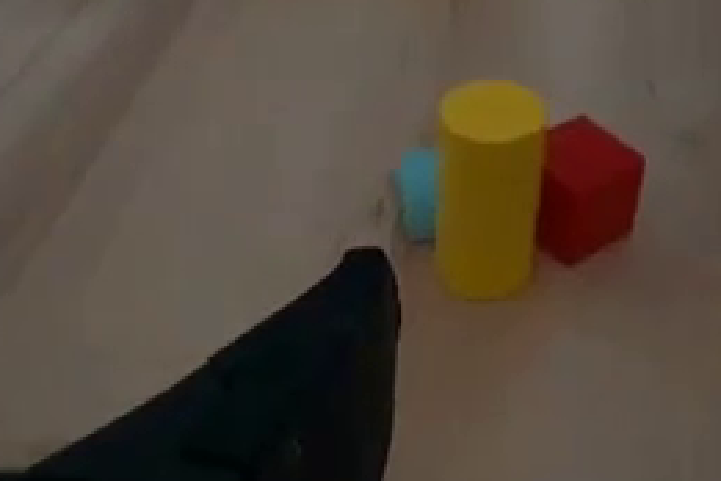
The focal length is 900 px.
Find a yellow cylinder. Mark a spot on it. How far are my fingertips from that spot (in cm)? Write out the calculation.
Where the fingertips would meet: at (578, 301), depth ≈ 11.0 cm
Yellow cylinder: at (493, 111), depth ≈ 23.6 cm
Ahead = object depth - fingertip depth = 23.6 - 11.0 = 12.6 cm
Right of the fingertips ≈ -1.1 cm
Down from the fingertips ≈ -2.8 cm
Distance = sqrt(ahead^2 + right^2 + down^2) = sqrt(12.6^2 + (-1.1)^2 + (-2.8)^2) = 13.0 cm
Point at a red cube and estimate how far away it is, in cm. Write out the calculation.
Position in the image: (589, 161)
Opposite edges: (583, 257), (599, 128)
Apparent size = sqrt((599 - 583)^2 + (257 - 128)^2) = 130 px
Actual size ≈ 4.0 cm
Distance from the camera = focal length * actual size / apparent size = 900 * 4.0 / 130 = 27.7 cm
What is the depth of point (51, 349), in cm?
24.2
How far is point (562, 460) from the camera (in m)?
0.222
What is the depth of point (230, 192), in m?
0.296
